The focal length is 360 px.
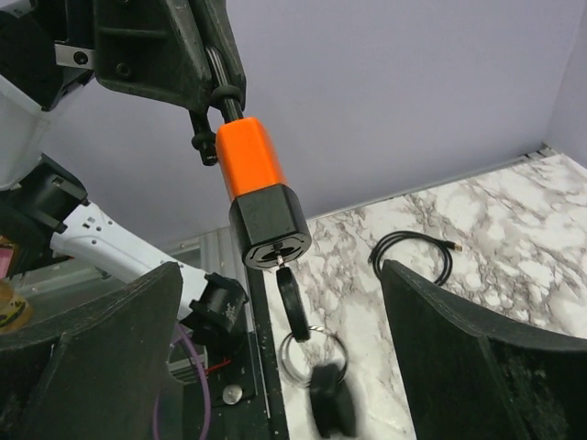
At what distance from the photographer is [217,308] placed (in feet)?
1.633

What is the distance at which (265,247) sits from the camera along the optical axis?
0.346 ft

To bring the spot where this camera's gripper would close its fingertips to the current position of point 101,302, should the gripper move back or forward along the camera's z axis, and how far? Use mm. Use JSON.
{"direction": "back", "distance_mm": 49}

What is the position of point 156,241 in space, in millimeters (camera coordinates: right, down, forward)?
(-312, 44, 802)

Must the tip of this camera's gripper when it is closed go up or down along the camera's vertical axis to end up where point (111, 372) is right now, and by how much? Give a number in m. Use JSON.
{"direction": "down", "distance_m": 0.019}

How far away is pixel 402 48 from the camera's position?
63.6 centimetres

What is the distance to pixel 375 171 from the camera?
800 millimetres

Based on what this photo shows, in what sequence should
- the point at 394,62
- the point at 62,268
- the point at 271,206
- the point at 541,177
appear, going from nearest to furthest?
1. the point at 271,206
2. the point at 394,62
3. the point at 541,177
4. the point at 62,268

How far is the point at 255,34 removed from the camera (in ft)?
1.873

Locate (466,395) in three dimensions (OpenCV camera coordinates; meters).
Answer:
(0.036, 0.036, 0.075)

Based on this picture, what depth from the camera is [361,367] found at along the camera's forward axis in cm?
53.5

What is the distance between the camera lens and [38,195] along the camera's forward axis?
420mm

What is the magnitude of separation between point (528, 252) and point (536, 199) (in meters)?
0.148

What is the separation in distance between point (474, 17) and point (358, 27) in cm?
21.8

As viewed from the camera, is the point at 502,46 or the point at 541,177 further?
the point at 541,177

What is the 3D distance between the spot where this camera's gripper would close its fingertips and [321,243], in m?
0.587

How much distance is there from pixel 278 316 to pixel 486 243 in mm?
401

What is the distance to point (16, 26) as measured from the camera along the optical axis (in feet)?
0.751

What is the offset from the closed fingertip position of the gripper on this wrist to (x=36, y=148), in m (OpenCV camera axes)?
(-0.255, -0.093, 0.209)

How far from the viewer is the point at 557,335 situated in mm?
71

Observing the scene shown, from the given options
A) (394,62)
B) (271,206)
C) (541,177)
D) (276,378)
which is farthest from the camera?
(541,177)

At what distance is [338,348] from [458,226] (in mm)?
339

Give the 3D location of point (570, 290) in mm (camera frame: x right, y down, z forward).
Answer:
(432, 107, 561)

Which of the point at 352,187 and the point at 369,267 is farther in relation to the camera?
the point at 352,187

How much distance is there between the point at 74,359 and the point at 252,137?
7.4 centimetres

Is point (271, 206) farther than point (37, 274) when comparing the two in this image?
No

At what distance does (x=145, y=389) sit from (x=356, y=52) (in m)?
0.637
